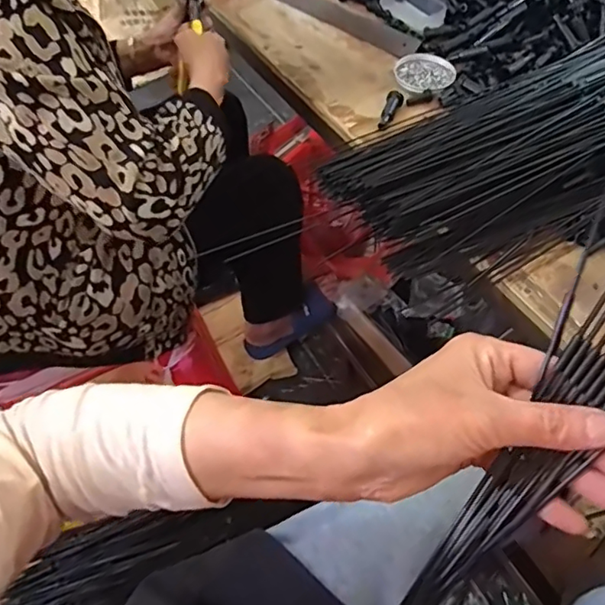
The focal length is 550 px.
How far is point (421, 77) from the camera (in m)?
0.818
